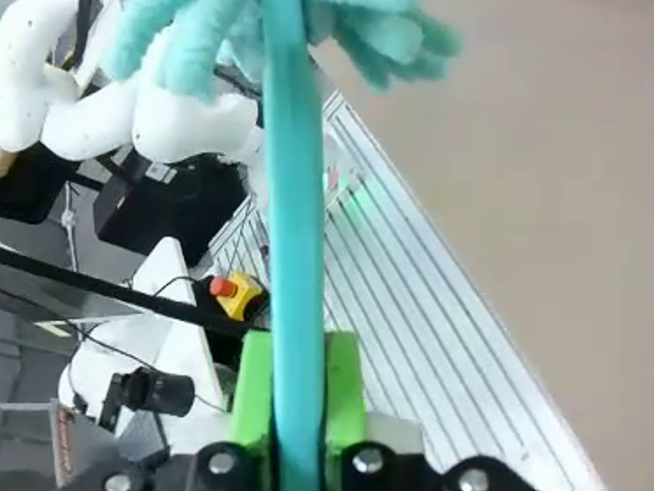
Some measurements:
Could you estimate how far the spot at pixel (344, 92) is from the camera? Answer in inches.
about 40.5 inches
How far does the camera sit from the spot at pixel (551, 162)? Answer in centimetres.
about 71.2 centimetres
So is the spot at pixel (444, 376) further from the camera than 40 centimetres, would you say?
yep
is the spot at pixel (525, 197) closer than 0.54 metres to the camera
nope
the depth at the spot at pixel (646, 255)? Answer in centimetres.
about 59.6 centimetres
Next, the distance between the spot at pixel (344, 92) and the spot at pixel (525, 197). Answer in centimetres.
about 41.4 centimetres
